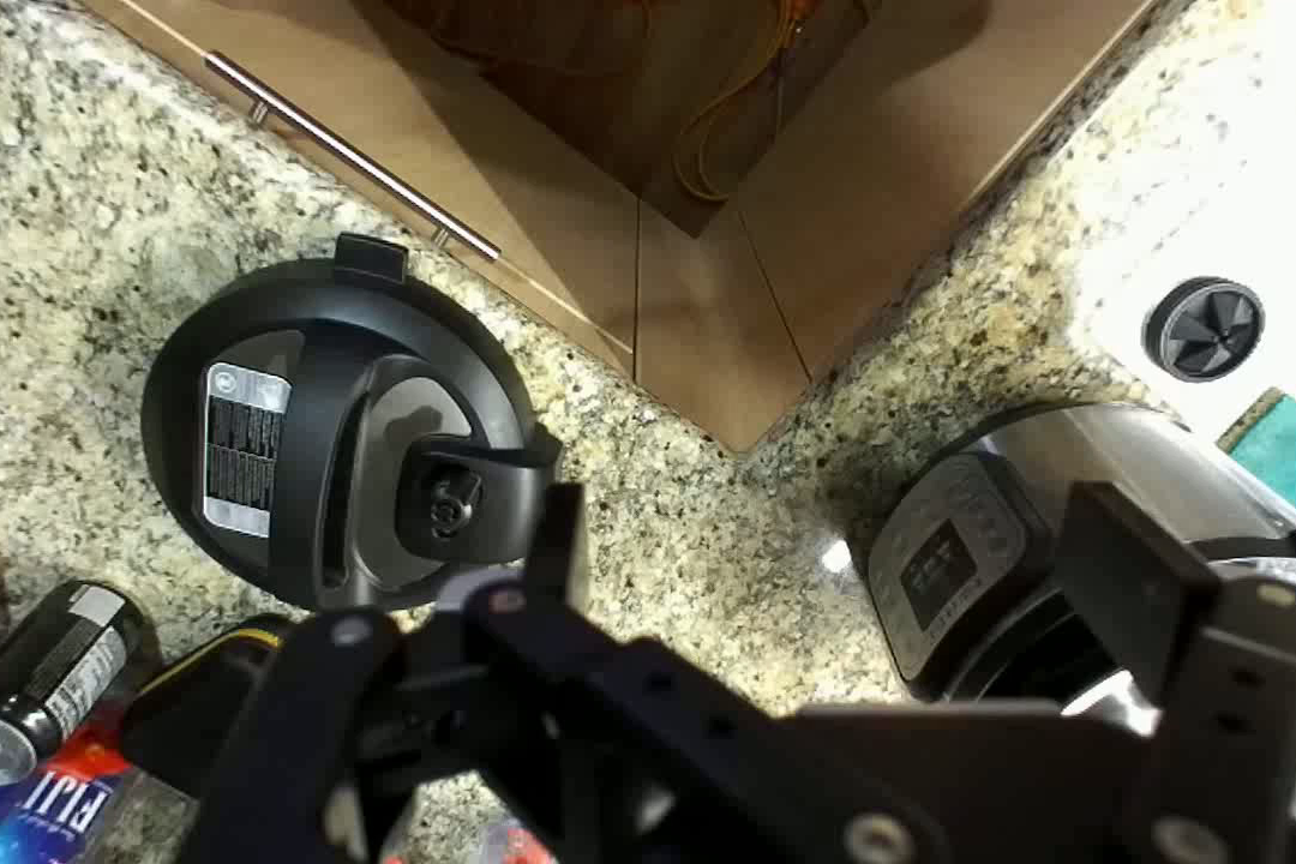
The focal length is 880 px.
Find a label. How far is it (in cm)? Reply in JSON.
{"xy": [99, 667], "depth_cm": 54.4}
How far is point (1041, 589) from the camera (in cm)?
39.1
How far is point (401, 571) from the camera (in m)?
0.532
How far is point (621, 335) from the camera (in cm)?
63.8
